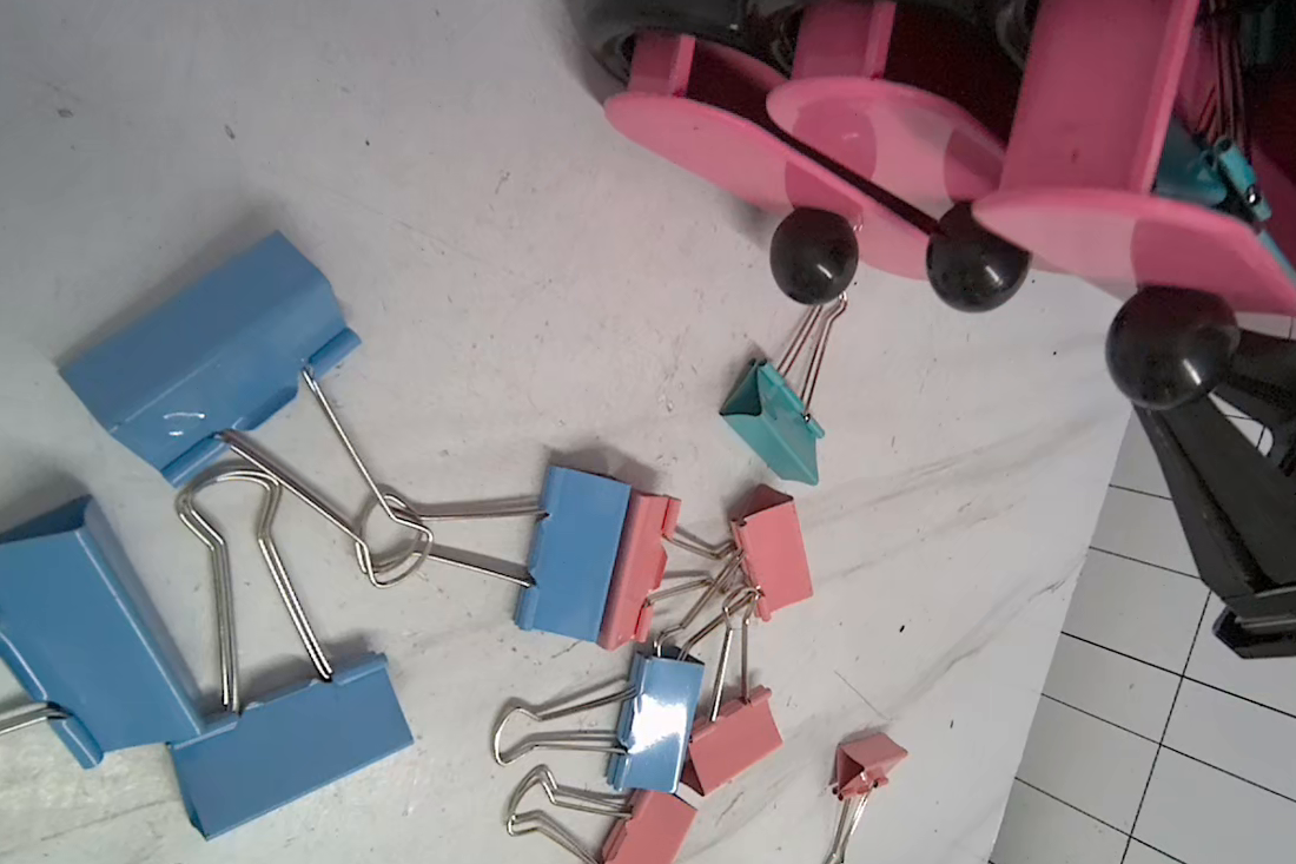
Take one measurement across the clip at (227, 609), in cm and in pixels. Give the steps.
Physical span ≈ 7.5 cm
Edge pixels: (177, 499), (311, 791)
Span in the image = √((311 - 177)² + (791 - 499)²) = 321 px
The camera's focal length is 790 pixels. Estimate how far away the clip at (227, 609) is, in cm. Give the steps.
Distance = focal length × physical span / span in the image = 790 × 7.5 / 321 = 18.5 cm
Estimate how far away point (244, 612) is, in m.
0.196
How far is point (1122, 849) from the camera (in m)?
0.720
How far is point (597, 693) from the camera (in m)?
0.297
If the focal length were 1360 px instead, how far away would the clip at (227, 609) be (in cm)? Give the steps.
Distance = focal length × physical span / span in the image = 1360 × 7.5 / 321 = 31.8 cm
